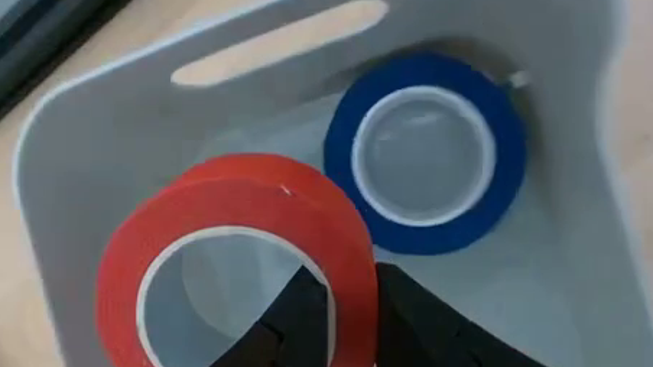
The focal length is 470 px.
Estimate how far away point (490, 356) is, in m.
0.06
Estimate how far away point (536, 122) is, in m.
0.15
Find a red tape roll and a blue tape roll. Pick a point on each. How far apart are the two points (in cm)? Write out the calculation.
Red tape roll: pixel (260, 192), depth ≈ 8.6 cm
Blue tape roll: pixel (434, 70), depth ≈ 13.7 cm
Difference across the image ≈ 5.9 cm
Depth difference = 13.7 − 8.6 = 5.1 cm
Total distance = √(difference across the image² + depth difference²) = √(5.9² + 5.1²) = 7.8 cm
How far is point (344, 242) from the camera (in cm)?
8.7
